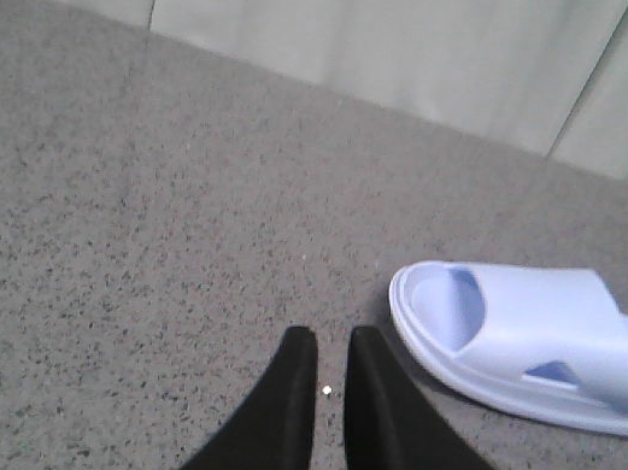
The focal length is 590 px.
Work out how far the spot at <106, 163> is from the camera's viewpoint. Measure in mm. 393
Estimate the distance between the camera and the spot at <118, 259>. Measure in mm. 330
Of the spot at <564, 58> and the spot at <593, 412>, which has the smaller depth? spot at <593, 412>
Which would the camera see as farther away: the spot at <263, 53> or the spot at <139, 218>? spot at <263, 53>
Give me the range from the camera to the spot at <151, 465>. Measure in mm. 251
How far are the spot at <139, 218> and the spot at <263, 53> from each other (mm)? 292
Please compute the straight-line distance between the spot at <118, 259> and the spot at <564, 58>. Measure in mm. 469
Judging from the image, how far is the spot at <151, 465> from the spot at <106, 163> (mm)? 211
